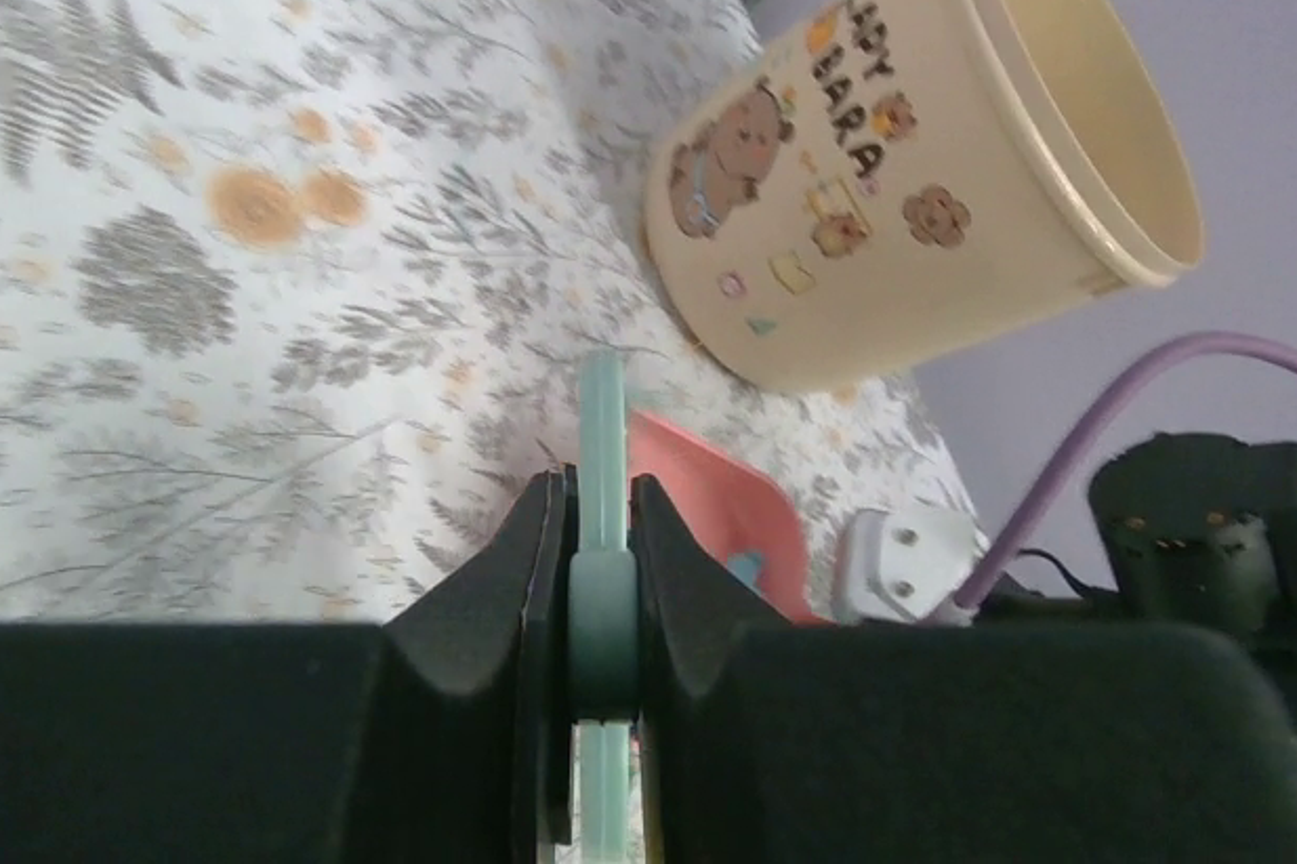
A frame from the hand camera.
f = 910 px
<question>Actual length of the bucket, please.</question>
<answer>12.4 inches</answer>
<question>Let me know whether the bucket exceeds 5.1 inches in width. Return a boolean.</question>
<answer>true</answer>
